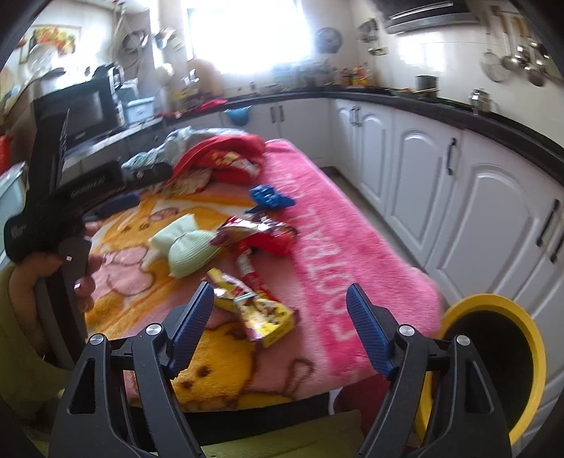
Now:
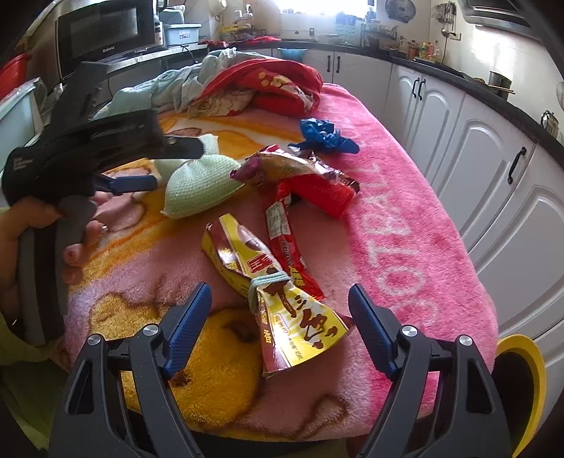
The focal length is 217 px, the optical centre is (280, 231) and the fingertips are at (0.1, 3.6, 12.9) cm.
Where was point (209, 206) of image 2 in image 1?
[200, 266]
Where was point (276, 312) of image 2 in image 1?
[253, 314]
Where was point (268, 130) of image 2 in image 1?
[228, 201]
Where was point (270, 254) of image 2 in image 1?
[243, 284]
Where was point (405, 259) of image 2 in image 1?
[337, 269]
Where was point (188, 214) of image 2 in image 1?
[188, 273]
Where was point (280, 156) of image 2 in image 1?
[236, 226]
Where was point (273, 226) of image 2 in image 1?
[242, 269]
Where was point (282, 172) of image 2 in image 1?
[241, 235]
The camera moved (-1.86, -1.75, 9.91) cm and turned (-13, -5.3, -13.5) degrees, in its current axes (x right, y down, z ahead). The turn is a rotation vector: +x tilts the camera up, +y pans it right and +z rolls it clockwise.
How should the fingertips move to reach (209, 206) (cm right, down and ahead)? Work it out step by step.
In image 1: (200, 266)
Lens distortion: too large to triangulate
Depth by eye ≈ 17.7 cm
Right of the camera ≈ -6.0 cm
Down from the camera ≈ -2.1 cm
From the fingertips = (right, down, depth) - fingertips = (-6.0, -2.1, 17.7) - (0.1, 3.6, 12.9) = (-6.1, -5.7, 4.8) cm
Between the fingers? no
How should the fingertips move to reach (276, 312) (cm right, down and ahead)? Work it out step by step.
In image 1: (253, 314)
Lens distortion: small
Corrected for the turn = (253, 314) rotated by (13, 5.3, 13.5) degrees = (262, 255)
Shift in y = 255 - 312 = -57 px
Pixels from centre = 255 - 231 = 24 px
Depth = (focal length · move down - pixels from centre · move ahead) / shift = (217 · (-1.75) - 24 · 9.91) / (-57) = (-379.75 - 237.84) / (-57) = -617.59 / (-57) = 10.8 cm
Right of the camera ≈ -0.2 cm
Down from the camera ≈ 4.3 cm
From the fingertips = (right, down, depth) - fingertips = (-0.2, 4.3, 10.8) - (0.1, 3.6, 12.9) = (-0.3, 0.7, -2.1) cm
Between the fingers? yes
